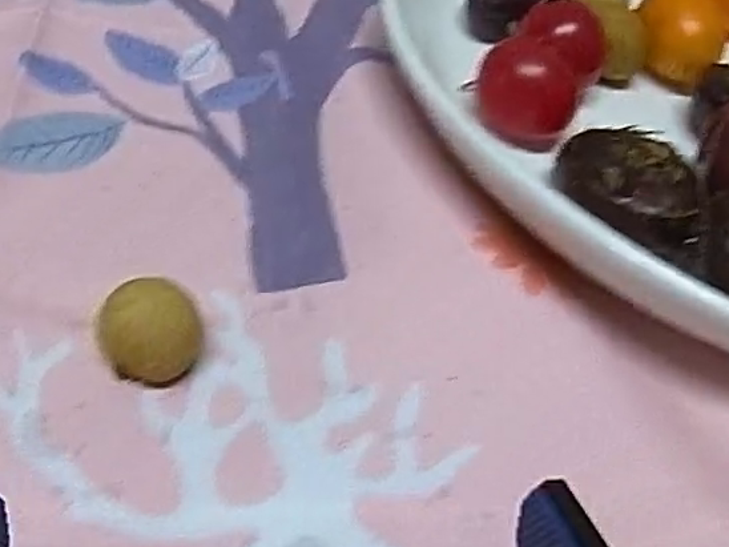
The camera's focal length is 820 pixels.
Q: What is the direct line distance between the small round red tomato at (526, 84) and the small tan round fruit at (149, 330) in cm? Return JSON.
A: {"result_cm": 12.6}
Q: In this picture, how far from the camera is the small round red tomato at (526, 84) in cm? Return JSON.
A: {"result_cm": 21.8}
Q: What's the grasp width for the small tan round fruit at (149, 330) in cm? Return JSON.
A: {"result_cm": 2.4}
